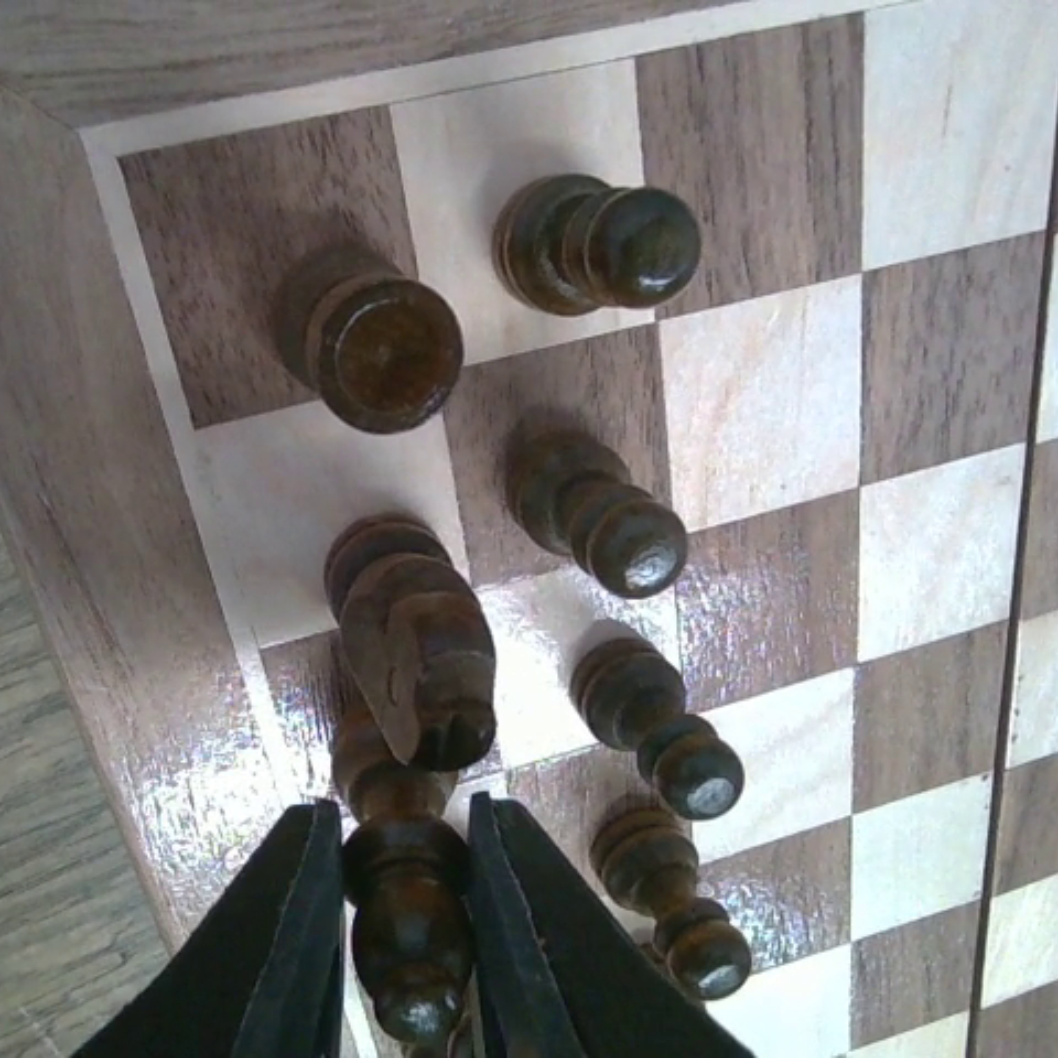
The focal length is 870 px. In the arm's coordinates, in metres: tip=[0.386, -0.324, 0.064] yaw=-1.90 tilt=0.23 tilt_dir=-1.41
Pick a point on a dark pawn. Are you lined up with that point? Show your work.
Dark pawn: pixel (629, 693)
Spot straight below the gripper: (406, 851)
Offset right in the picture: about 0.035 m
Offset up in the picture: about 0.006 m
Picture right, in the arm's axes = (cos(yaw), sin(yaw)) = (cos(-1.90), sin(-1.90)) = (-0.323, -0.946)
Picture up, in the arm's axes = (-sin(yaw), cos(yaw)) = (0.946, -0.323)
Move = offset right * picture right + offset up * picture up = 0.035 * (-0.323, -0.946) + 0.006 * (0.946, -0.323) = (-0.006, -0.035) m
New position = tip + move = (0.386, -0.324) + (-0.006, -0.035) = (0.380, -0.359) m
Distance to move = sqrt((-0.006)^2 + (-0.035)^2) = 0.036 m
Lined up (within 0.02 m)? 0.036 >= 0.02, so no
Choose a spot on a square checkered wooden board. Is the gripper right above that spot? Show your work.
Square checkered wooden board: pixel (825, 402)
Spot straight below the gripper: (406, 851)
Offset right in the picture: about 0.066 m
Offset up in the picture: about 0.043 m
Picture right, in the arm's axes = (cos(yaw), sin(yaw)) = (cos(-1.90), sin(-1.90)) = (-0.323, -0.946)
Picture up, in the arm's axes = (-sin(yaw), cos(yaw)) = (0.946, -0.323)
Move = offset right * picture right + offset up * picture up = 0.066 * (-0.323, -0.946) + 0.043 * (0.946, -0.323) = (0.019, -0.076) m
New position = tip + move = (0.386, -0.324) + (0.019, -0.076) = (0.405, -0.400) m
Distance to move = sqrt(0.019^2 + (-0.076)^2) = 0.078 m
Lined up (within 0.02 m)? 0.078 >= 0.02, so no
